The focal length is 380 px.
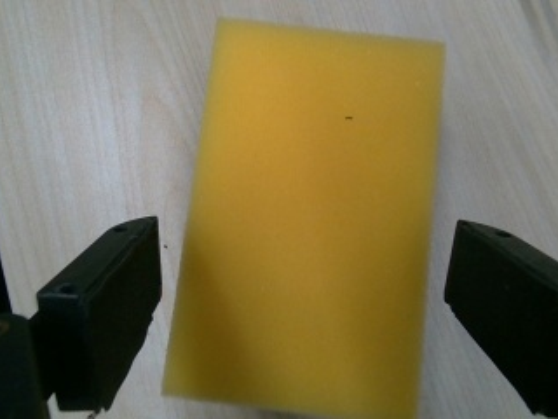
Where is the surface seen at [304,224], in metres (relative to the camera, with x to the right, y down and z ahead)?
(0.007, 0.004, 0.111)

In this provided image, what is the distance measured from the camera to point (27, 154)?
143mm

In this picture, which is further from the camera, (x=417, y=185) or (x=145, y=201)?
(x=145, y=201)

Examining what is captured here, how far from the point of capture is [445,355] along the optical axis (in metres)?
0.139

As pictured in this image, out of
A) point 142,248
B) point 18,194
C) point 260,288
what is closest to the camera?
point 142,248

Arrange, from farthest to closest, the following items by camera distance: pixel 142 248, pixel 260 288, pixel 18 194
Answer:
pixel 18 194 → pixel 260 288 → pixel 142 248

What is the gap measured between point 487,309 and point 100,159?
135 millimetres

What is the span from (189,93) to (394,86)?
0.253ft

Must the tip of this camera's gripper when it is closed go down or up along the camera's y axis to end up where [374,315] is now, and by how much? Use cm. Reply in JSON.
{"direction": "down", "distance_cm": 2.4}

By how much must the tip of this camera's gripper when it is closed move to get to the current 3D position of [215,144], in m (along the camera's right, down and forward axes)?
(-0.024, -0.026, 0.002)

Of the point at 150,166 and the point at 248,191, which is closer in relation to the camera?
the point at 248,191

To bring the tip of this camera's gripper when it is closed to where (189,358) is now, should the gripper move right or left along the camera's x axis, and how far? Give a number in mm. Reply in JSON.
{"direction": "left", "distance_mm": 30}

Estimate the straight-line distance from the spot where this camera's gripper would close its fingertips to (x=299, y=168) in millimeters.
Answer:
19

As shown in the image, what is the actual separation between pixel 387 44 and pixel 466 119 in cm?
5.1

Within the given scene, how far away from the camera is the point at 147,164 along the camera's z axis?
144 millimetres

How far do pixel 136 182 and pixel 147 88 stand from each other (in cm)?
3.7

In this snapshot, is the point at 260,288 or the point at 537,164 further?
the point at 537,164

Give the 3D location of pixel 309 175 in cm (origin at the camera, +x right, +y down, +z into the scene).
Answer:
(0.9, -1.0, 11.3)

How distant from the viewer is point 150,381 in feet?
0.448

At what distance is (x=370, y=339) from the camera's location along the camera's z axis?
4.24 inches

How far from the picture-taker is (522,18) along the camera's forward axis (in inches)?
6.00

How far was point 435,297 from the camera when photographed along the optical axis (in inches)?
5.54

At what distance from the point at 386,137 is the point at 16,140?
138 mm

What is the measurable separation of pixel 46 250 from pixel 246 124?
0.301ft

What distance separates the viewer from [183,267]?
0.109 metres

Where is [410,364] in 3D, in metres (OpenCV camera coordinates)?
(0.037, 0.043, 0.107)

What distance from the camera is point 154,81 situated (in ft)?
0.482
